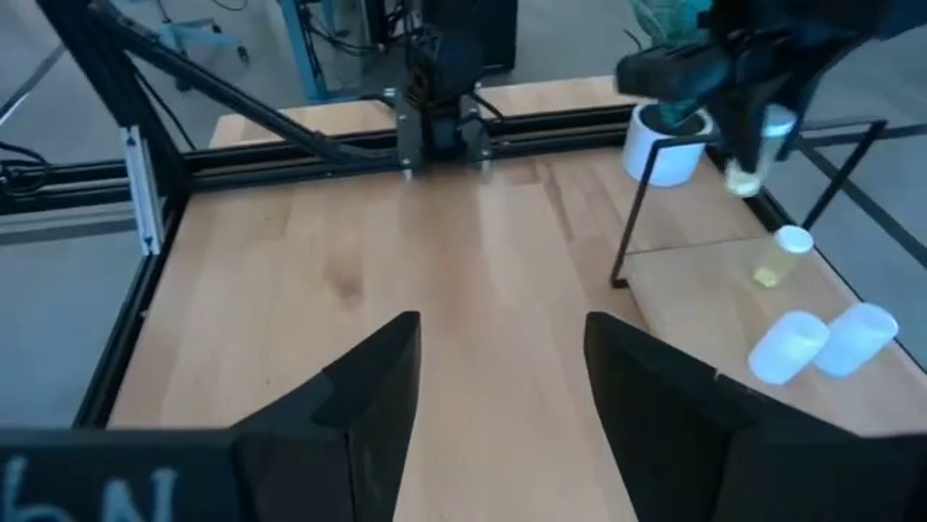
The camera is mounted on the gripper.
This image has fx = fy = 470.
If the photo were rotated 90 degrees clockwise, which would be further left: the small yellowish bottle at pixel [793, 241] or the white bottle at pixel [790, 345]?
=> The white bottle
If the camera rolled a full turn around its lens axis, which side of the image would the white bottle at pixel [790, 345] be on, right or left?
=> Right
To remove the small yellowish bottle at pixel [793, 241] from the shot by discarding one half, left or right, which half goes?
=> Right
